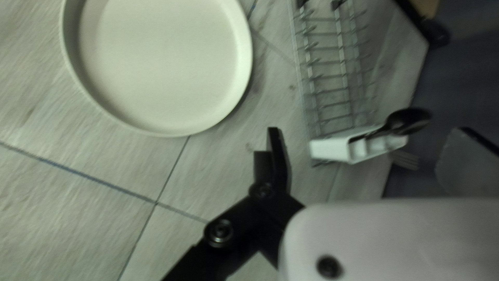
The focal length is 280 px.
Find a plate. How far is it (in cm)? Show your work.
Position in the image: (166, 57)
Opposite edges: (72, 68), (251, 68)
Size in the image = 251 − 72 = 179 px
Actual size ≈ 23.8 cm
Depth = focal length × actual size / size in the image = 280 × 23.8 / 179 = 37.2 cm
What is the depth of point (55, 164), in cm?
33.1
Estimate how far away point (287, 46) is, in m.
0.50
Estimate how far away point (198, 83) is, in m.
0.41
